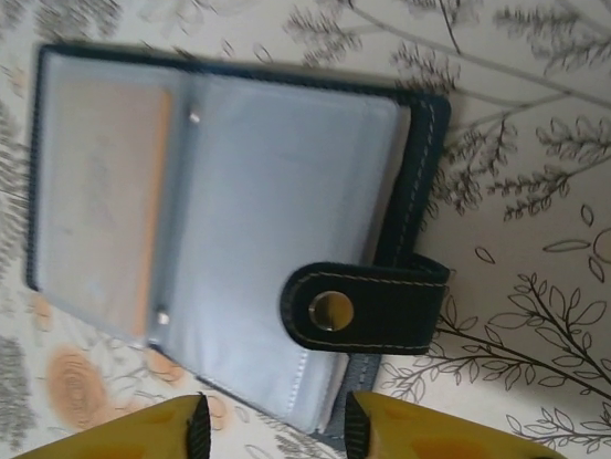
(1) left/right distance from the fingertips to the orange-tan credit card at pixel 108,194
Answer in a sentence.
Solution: For the fingers to line up with the orange-tan credit card at pixel 108,194, the hand should shift 60 millimeters to the left.
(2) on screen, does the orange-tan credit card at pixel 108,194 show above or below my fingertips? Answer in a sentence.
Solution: The orange-tan credit card at pixel 108,194 appears above the fingertips in the picture.
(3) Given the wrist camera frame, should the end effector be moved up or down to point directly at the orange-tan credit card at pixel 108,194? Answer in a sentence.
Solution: For the fingers to point right at the orange-tan credit card at pixel 108,194, the wrist-cam view says move up.
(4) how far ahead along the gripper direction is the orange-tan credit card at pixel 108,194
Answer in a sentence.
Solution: In the pointing direction, the distance still to close between the jaws and the orange-tan credit card at pixel 108,194 is 80 millimeters.
